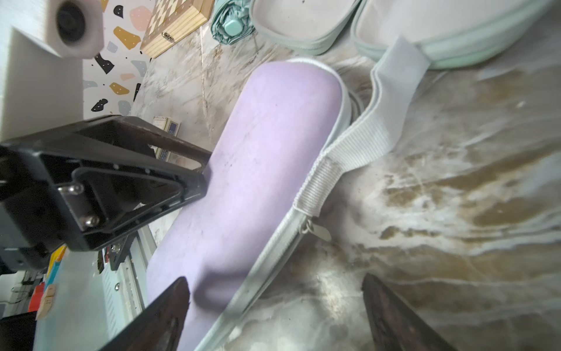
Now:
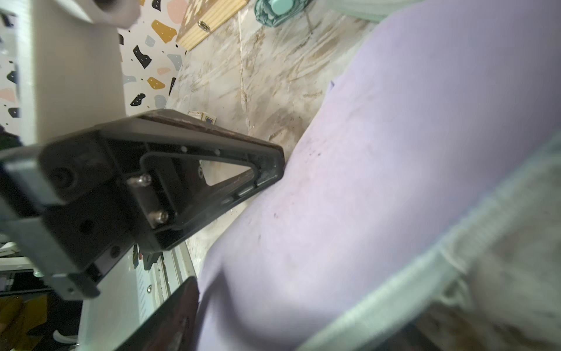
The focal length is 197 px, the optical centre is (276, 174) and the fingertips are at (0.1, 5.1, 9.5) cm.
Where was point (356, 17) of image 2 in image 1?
[284, 46]
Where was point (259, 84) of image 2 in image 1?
[217, 93]
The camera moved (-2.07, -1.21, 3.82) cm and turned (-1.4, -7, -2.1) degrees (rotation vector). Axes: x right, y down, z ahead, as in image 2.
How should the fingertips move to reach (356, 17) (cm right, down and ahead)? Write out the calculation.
Match in image 1: (284, 46)
Lens distortion: small
Without the rotation = (284, 46) rotated by (1.4, 7, 2.1) degrees = (314, 38)
Shift in x = 314 - 356 = -42 px
Pixels from centre = 314 - 276 = 38 px
Depth = (focal length * move right - pixels from centre * move ahead) / shift = (197 * (-2.07) - 38 * 3.82) / (-42) = (-407.79 - 145.16) / (-42) = -552.95 / (-42) = 13.2 cm
Right of the camera ≈ 5.4 cm
Down from the camera ≈ -9.8 cm
Offset = (right, down, depth) - fingertips = (5.4, -9.8, 13.2) - (0.1, 5.1, 9.5) = (5.3, -14.9, 3.7) cm
Is that point where the fingertips would close? no
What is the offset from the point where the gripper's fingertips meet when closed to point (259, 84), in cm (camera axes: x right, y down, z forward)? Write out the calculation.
Match in image 1: (217, 93)
Lens distortion: small
Without the rotation = (217, 93) rotated by (1.4, 7, 2.1) degrees = (245, 88)
Shift in x = 245 - 259 = -14 px
Pixels from centre = 245 - 276 = -31 px
Depth = (focal length * move right - pixels from centre * move ahead) / shift = (197 * (-2.07) - (-31) * 3.82) / (-14) = (-407.79 - (-118.42)) / (-14) = -289.37 / (-14) = 20.7 cm
Right of the camera ≈ -1.8 cm
Down from the camera ≈ -8.8 cm
Offset = (right, down, depth) - fingertips = (-1.8, -8.8, 20.7) - (0.1, 5.1, 9.5) = (-1.9, -13.9, 11.2) cm
Is that point where the fingertips would close? no
